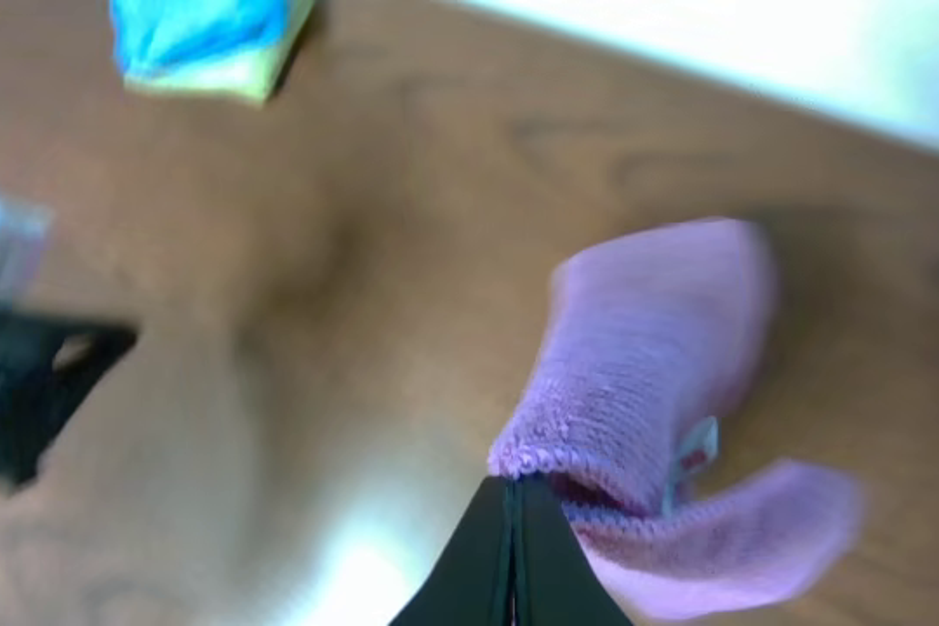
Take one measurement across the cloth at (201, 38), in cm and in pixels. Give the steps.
Actual size ~ 14.6 cm
Endpoints: (117, 38), (280, 38)
Apparent size = 280 - 117 = 163 px
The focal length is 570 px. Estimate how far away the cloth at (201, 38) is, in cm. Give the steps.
Distance = focal length * actual size / apparent size = 570 * 14.6 / 163 = 51.1 cm
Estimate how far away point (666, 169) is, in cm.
44.5
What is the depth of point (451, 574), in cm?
6.3
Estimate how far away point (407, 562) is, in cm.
39.4
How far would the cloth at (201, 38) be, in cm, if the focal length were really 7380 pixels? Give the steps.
Distance = focal length * actual size / apparent size = 7380 * 14.6 / 163 = 661.0 cm
